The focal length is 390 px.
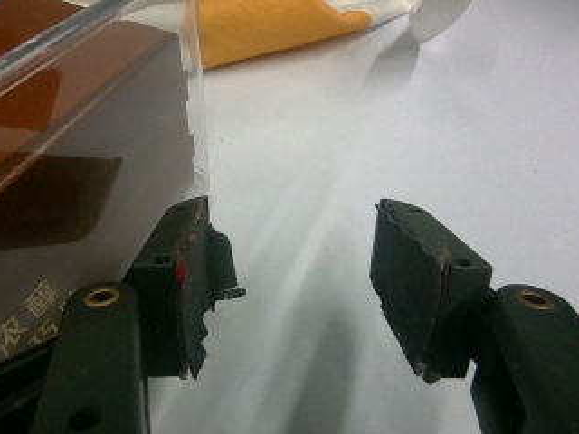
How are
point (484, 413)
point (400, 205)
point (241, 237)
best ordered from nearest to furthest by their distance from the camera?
point (484, 413) → point (400, 205) → point (241, 237)

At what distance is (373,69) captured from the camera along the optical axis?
0.200 metres

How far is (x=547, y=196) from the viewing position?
0.160 m

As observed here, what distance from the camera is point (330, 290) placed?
124 mm

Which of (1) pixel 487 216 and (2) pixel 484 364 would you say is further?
(1) pixel 487 216

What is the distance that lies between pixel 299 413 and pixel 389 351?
0.103 feet

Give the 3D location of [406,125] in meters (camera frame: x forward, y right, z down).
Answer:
(0.176, 0.050, -0.040)

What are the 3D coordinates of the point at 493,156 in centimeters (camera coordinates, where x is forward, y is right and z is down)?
(17.0, 8.4, -2.5)

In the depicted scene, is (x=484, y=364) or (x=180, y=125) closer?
(x=484, y=364)

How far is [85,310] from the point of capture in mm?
58

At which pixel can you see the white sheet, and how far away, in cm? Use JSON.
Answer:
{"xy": [451, 136], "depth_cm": 17.5}

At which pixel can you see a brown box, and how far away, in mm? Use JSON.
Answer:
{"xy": [9, 181], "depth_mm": 63}

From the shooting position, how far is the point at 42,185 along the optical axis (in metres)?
0.069

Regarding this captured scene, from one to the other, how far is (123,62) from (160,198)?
0.120 ft

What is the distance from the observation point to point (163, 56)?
8.9 cm

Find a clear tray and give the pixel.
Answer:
(189, 116)

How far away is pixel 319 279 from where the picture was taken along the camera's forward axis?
12.5cm

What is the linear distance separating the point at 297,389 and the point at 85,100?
0.086m

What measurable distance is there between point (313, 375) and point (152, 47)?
92 mm

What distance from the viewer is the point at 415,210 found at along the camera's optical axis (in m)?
0.092
